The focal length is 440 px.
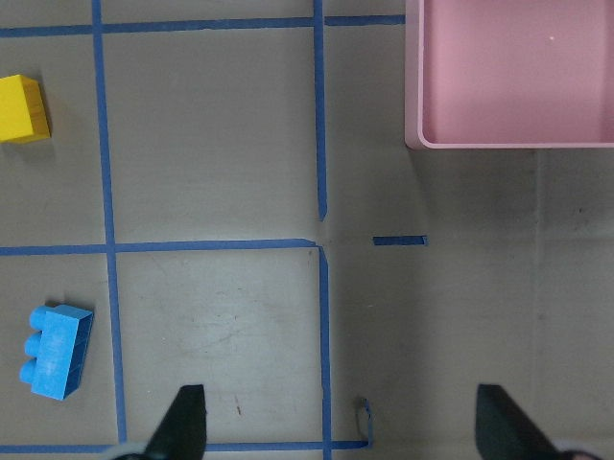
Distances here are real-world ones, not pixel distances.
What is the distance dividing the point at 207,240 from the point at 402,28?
12.38 inches

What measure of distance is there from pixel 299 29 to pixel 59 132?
289 mm

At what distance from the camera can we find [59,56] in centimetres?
48.6

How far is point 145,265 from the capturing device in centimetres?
50.6

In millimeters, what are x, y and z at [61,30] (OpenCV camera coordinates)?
(-270, -220, 483)

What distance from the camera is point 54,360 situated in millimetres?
483

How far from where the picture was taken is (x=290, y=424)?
0.519 metres

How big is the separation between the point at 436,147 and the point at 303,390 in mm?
311

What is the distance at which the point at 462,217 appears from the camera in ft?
1.626

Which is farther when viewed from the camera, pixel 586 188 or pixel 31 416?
pixel 31 416

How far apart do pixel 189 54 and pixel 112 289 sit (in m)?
0.278

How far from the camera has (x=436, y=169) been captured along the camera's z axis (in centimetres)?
49.1

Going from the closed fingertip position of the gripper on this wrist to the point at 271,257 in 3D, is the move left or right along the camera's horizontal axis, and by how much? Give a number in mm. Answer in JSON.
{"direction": "left", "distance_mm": 55}

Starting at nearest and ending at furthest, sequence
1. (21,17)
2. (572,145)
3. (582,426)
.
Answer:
(572,145) → (21,17) → (582,426)

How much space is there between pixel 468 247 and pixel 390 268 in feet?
0.294

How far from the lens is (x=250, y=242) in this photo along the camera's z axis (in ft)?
1.645

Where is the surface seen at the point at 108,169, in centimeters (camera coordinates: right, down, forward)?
(-22.4, -7.0, 49.7)

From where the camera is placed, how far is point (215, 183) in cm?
49.6

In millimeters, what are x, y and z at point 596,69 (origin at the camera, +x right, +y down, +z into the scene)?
(308, -175, 476)

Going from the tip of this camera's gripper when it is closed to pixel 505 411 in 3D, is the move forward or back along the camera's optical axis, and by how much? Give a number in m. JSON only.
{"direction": "back", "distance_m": 0.034}

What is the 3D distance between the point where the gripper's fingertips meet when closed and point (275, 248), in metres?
0.347

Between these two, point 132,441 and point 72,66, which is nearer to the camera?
point 72,66

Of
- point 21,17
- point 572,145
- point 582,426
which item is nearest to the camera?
point 572,145

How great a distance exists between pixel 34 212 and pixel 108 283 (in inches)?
4.55

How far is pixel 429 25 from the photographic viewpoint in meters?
0.475

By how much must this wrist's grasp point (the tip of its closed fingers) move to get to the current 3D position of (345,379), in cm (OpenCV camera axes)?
(3.0, 11.4, 35.4)

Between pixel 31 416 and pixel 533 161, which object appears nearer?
pixel 533 161
